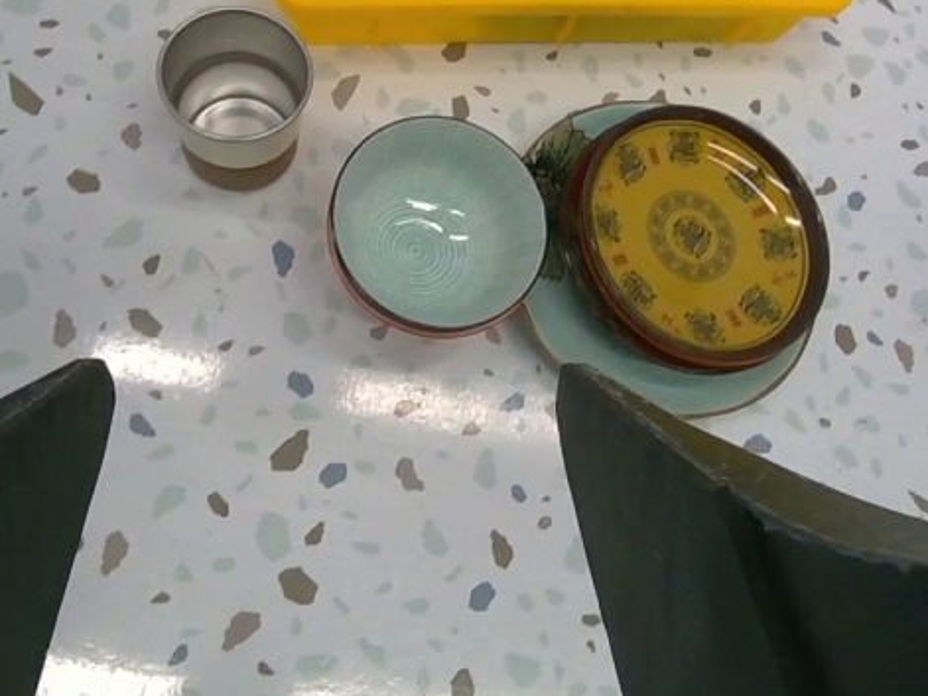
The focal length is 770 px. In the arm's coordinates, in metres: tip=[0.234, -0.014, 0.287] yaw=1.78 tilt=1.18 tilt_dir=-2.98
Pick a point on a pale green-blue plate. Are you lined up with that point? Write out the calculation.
Pale green-blue plate: at (570, 332)
Where the gripper would land if it went straight down: (293, 467)
Error right in the image ≈ 0.153 m
Error up in the image ≈ 0.075 m
Image right, in the arm's axes = (cos(yaw), sin(yaw)) = (cos(1.78), sin(1.78)) = (-0.208, 0.978)
Image up, in the arm's axes = (-sin(yaw), cos(yaw)) = (-0.978, -0.208)
Move = error right * image right + error up * image up = 0.153 * (-0.208, 0.978) + 0.075 * (-0.978, -0.208) = (-0.105, 0.134) m
New position = tip + move = (0.234, -0.014) + (-0.105, 0.134) = (0.129, 0.120) m
Length of the move = sqrt((-0.105)^2 + 0.134^2) = 0.170 m
Lined up (within 0.02 m)? 0.170 >= 0.02, so no
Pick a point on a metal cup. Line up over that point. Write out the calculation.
Metal cup: at (233, 66)
Where the gripper would land if it went straight down: (293, 467)
Error right in the image ≈ -0.044 m
Error up in the image ≈ 0.219 m
Image right, in the arm's axes = (cos(yaw), sin(yaw)) = (cos(1.78), sin(1.78)) = (-0.208, 0.978)
Image up, in the arm's axes = (-sin(yaw), cos(yaw)) = (-0.978, -0.208)
Move = error right * image right + error up * image up = -0.044 * (-0.208, 0.978) + 0.219 * (-0.978, -0.208) = (-0.205, -0.089) m
New position = tip + move = (0.234, -0.014) + (-0.205, -0.089) = (0.029, -0.103) m
Length of the move = sqrt((-0.205)^2 + (-0.089)^2) = 0.223 m
Already lined up (within 0.02 m)? 0.223 >= 0.02, so no
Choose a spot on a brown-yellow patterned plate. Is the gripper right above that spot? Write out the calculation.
Brown-yellow patterned plate: at (702, 221)
Where the gripper would land if it went straight down: (293, 467)
Error right in the image ≈ 0.228 m
Error up in the image ≈ 0.136 m
Image right, in the arm's axes = (cos(yaw), sin(yaw)) = (cos(1.78), sin(1.78)) = (-0.208, 0.978)
Image up, in the arm's axes = (-sin(yaw), cos(yaw)) = (-0.978, -0.208)
Move = error right * image right + error up * image up = 0.228 * (-0.208, 0.978) + 0.136 * (-0.978, -0.208) = (-0.180, 0.195) m
New position = tip + move = (0.234, -0.014) + (-0.180, 0.195) = (0.054, 0.181) m
Length of the move = sqrt((-0.180)^2 + 0.195^2) = 0.265 m
Lined up (within 0.02 m)? 0.265 >= 0.02, so no
